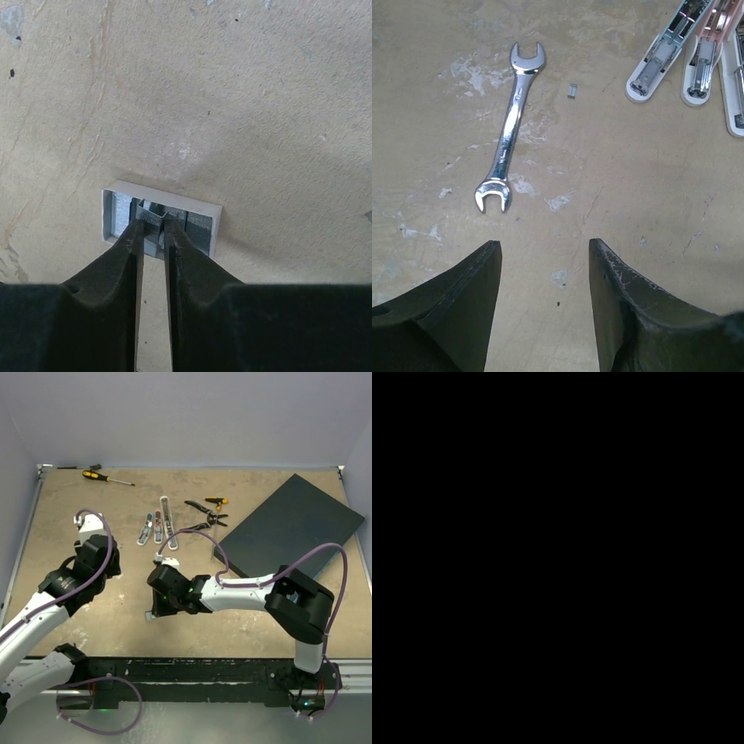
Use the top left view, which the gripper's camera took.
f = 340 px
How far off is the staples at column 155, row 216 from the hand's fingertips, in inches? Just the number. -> 0.3
